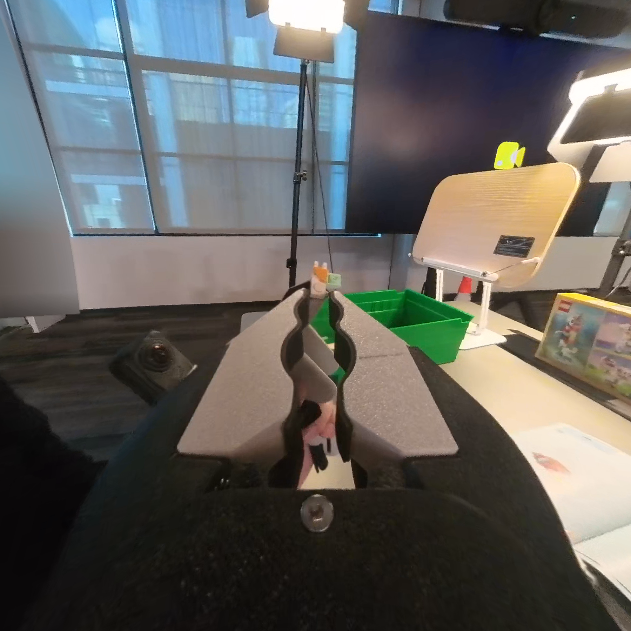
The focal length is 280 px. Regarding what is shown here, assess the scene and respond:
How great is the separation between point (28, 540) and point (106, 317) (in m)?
3.134

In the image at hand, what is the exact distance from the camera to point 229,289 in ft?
9.828

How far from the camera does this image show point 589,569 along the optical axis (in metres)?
0.238

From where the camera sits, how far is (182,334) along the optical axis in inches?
93.88

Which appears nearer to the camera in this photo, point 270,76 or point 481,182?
point 481,182

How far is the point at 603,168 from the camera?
614 mm

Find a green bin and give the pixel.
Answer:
(421,319)

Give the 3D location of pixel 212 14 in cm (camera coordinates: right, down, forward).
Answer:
(-83.1, -241.9, 230.4)

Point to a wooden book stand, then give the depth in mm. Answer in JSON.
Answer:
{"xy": [494, 225], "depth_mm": 607}

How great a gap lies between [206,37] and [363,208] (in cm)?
217.6

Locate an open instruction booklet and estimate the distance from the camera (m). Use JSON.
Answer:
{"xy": [584, 491], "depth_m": 0.295}

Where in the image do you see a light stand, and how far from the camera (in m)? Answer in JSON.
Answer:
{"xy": [299, 163], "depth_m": 0.970}

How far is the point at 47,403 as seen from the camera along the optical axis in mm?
1573

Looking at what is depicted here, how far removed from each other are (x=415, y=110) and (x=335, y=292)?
1.748 metres

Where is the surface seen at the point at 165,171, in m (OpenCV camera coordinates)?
(-1.366, -1.311, 2.611)

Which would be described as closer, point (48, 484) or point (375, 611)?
point (375, 611)

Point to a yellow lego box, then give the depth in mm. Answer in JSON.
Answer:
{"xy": [599, 349], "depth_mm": 483}

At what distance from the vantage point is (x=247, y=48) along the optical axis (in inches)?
95.16

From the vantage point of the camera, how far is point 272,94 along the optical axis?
2.563 m

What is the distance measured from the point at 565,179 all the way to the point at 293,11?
0.834 m

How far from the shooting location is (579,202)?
5.793 feet

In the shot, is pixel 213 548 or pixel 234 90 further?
pixel 234 90
